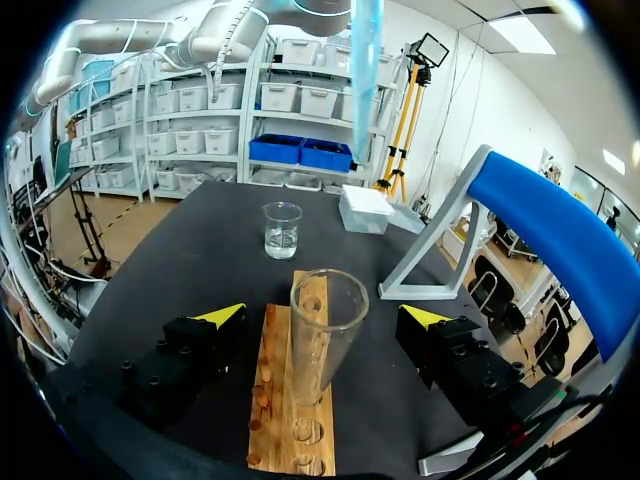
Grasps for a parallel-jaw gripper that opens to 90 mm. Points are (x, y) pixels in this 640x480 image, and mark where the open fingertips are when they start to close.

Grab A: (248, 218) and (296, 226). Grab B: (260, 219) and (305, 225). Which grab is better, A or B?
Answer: B

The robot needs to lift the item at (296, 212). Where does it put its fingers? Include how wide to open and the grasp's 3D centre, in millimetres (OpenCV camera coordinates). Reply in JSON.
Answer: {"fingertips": [[256, 224], [306, 228]], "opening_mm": 87, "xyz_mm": [-73, -13, 358]}

